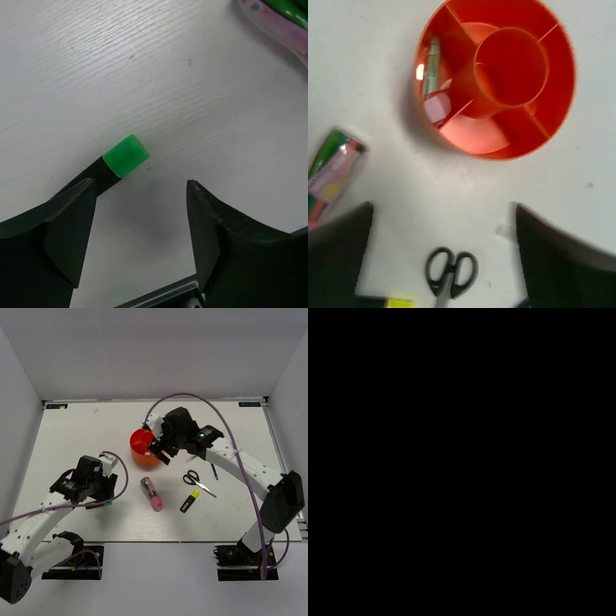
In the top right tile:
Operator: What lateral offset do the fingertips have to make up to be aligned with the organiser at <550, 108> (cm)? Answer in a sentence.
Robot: Measured left/right from the fingertips, the organiser at <550, 108> sits 10.0 cm right.
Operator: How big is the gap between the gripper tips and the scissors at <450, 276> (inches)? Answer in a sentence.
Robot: The distance from the fingertips to the scissors at <450, 276> is 8.9 in.
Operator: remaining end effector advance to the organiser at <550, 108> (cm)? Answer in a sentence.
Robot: Depth-wise, along the approach, the organiser at <550, 108> lies in front of the fingers by 14.4 cm.
